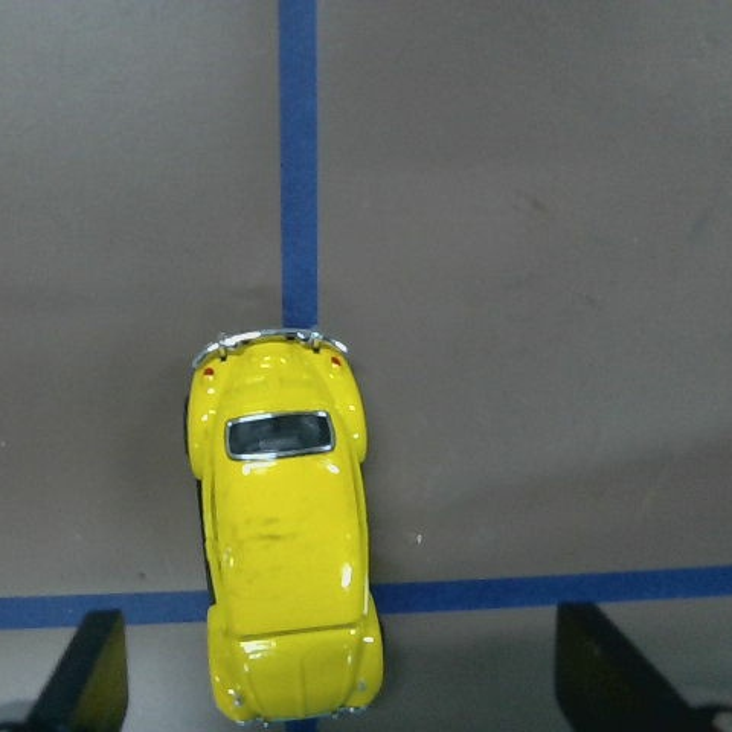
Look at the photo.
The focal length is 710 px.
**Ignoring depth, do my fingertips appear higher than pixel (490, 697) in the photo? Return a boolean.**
True.

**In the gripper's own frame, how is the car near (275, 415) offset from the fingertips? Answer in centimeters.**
Move the gripper 1.4 centimeters left, 4.4 centimeters up and 1.6 centimeters forward.

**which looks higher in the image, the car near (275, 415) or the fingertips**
In the image, the car near (275, 415) appears higher than the fingertips.

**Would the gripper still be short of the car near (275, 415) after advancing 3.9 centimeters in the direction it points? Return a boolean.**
false

